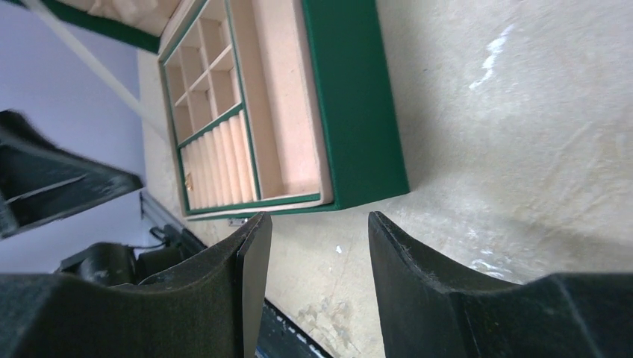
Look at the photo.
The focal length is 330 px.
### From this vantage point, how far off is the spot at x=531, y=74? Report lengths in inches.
About 5 in

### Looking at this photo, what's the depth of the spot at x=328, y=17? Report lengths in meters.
About 0.17 m

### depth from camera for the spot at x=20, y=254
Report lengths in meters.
About 0.60 m

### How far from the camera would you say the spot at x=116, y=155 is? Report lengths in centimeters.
About 65 cm

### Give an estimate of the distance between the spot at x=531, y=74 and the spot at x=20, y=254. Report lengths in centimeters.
About 82 cm

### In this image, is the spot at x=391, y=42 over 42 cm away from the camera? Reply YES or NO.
NO

